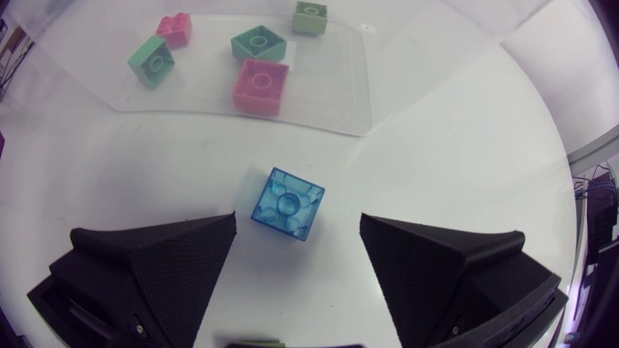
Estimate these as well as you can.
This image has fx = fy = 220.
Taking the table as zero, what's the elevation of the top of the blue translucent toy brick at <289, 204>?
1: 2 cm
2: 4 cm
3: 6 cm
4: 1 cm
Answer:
1
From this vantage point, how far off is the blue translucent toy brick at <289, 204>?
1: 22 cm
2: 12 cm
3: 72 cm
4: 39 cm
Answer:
2
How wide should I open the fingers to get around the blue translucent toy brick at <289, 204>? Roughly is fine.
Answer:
3 cm.
